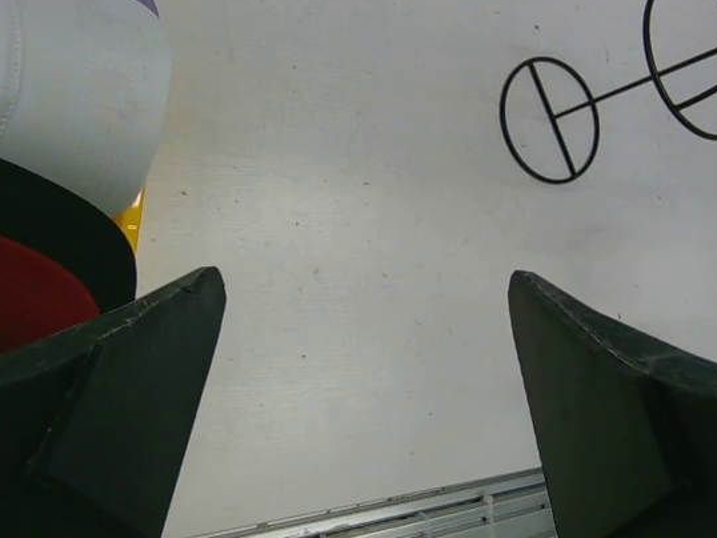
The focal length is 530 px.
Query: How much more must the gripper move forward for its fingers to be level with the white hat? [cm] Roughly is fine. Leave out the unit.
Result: 18
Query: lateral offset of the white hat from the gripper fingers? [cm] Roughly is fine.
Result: left 17
